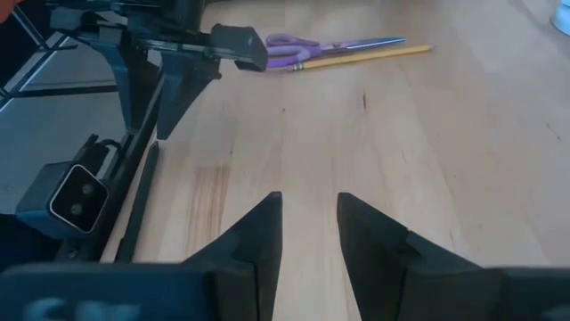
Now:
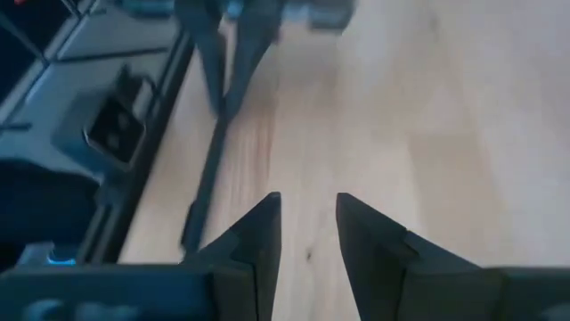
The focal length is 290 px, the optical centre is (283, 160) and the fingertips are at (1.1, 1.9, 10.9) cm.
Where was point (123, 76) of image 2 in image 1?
[90, 143]
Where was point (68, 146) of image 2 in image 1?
[31, 217]
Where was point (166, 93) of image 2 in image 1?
[131, 155]
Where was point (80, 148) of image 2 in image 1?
[43, 218]
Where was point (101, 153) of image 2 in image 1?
[64, 221]
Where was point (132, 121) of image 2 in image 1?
[96, 188]
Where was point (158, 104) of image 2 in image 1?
[122, 166]
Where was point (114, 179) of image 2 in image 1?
[75, 243]
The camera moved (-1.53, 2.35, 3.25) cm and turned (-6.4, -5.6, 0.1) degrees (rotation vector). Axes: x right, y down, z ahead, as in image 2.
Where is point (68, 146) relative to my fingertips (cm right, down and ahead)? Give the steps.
Same point in image 1: (31, 217)
Lens distortion: small
Without the rotation = (31, 217) rotated by (6.4, 5.6, -0.1) degrees = (80, 181)
Shift in y = 181 - 146 = 35 px
Pixels from centre = 181 - 160 = 21 px
Depth = (focal length * move down - pixels from centre * move ahead) / shift = (290 * 2.35 - 21 * 3.25) / 35 = (681.5 - 68.25) / 35 = 613.25 / 35 = 17.5 cm
Right of the camera ≈ -13.2 cm
Down from the camera ≈ -0.8 cm
From the fingertips = (right, down, depth) - fingertips = (-13.2, -0.8, 17.5) - (1.1, 1.9, 10.9) = (-14.3, -2.7, 6.6) cm
Between the fingers? no
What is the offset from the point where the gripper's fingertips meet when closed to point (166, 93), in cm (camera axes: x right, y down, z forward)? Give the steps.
Same point in image 1: (131, 155)
Lens distortion: small
Without the rotation = (131, 155) rotated by (6.4, 5.6, -0.1) degrees = (164, 124)
Shift in y = 124 - 93 = 31 px
Pixels from centre = 124 - 160 = -36 px
Depth = (focal length * move down - pixels from centre * move ahead) / shift = (290 * 2.35 - (-36) * 3.25) / 31 = (681.5 - (-117)) / 31 = 798.5 / 31 = 25.8 cm
Right of the camera = (x - centre x) * depth / focal length = (166 - 283) * 25.8 / 290 = -10.4 cm
Down from the camera = (y - centre y) * depth / focal length = (93 - 160) * 25.8 / 290 = -6.0 cm
From the fingertips = (right, down, depth) - fingertips = (-10.4, -6.0, 25.8) - (1.1, 1.9, 10.9) = (-11.5, -7.9, 14.9) cm
Between the fingers? no
